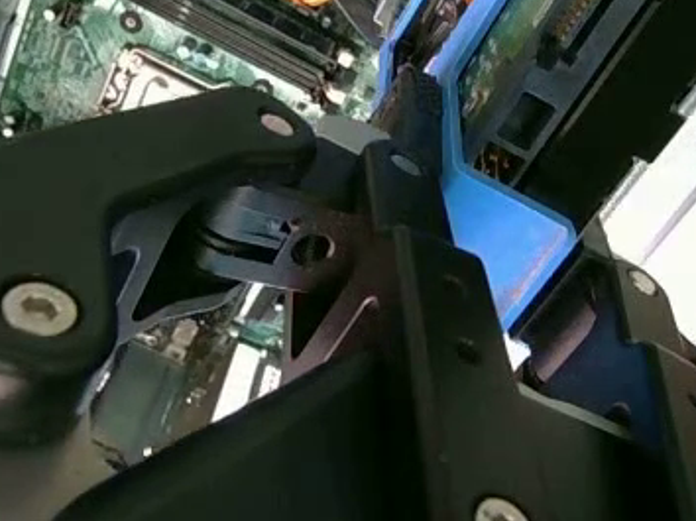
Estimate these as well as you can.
Which one is farther, camera-wise: the spot at pixel (158, 67) or the spot at pixel (435, 262)?
My answer is the spot at pixel (158, 67).
Find the depth of the spot at pixel (463, 476).
The depth is 0.069 m.
Can you tell how far the spot at pixel (533, 288) is from the camera?
0.132 m.
Say the depth of the spot at pixel (687, 494).
Roughly 0.079 m.
please estimate depth for the spot at pixel (480, 498)
Roughly 0.068 m.
From this vantage point, how far off is the spot at pixel (348, 409)?
Around 0.080 m.
what is distance between the spot at pixel (687, 494) and the spot at pixel (463, 476)
Somewhere around 0.027 m.
